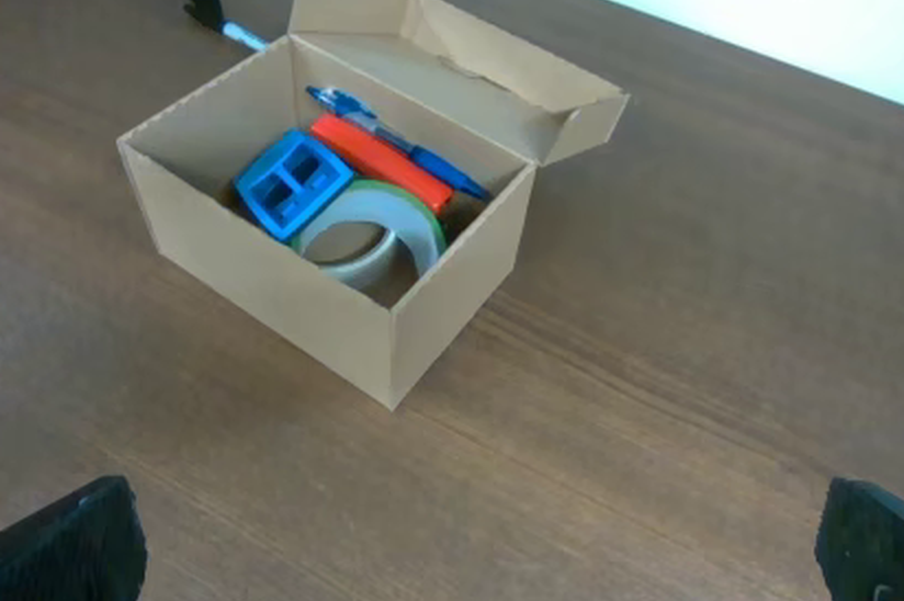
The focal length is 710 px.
### whats the distance to the white tape roll @ (378, 202) from the gripper fingers
Reply in plain English.
About 0.337 m from the white tape roll @ (378, 202).

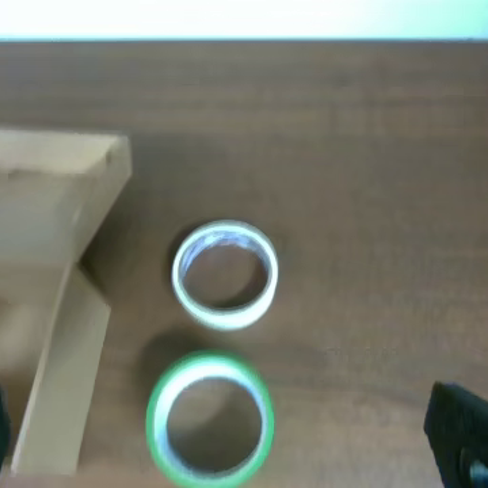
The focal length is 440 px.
### whats the distance to the white tape roll @ (227, 232) from the gripper fingers
Reply in plain English.
About 0.316 m from the white tape roll @ (227, 232).

